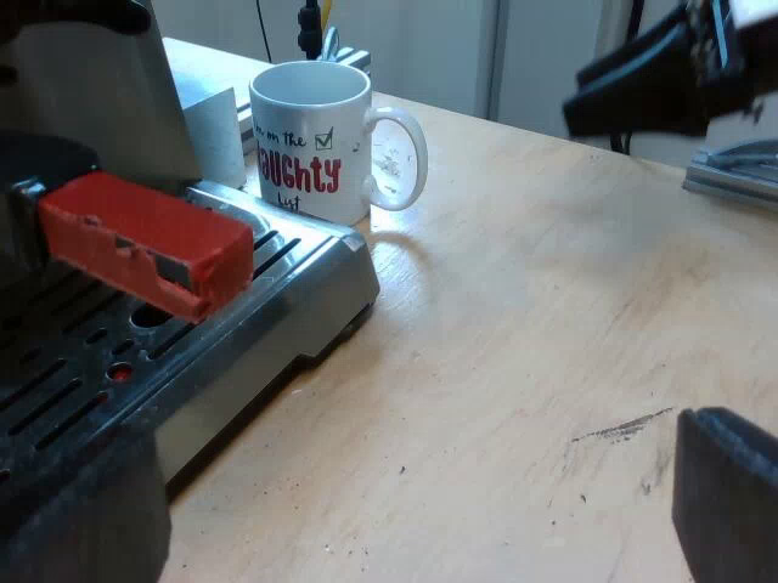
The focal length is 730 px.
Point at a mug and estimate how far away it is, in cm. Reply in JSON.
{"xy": [319, 136], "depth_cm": 47.7}
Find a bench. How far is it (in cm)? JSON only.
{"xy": [522, 354], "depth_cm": 42.6}
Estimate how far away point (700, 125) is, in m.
0.380
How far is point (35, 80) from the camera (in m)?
0.340
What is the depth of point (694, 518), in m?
0.111
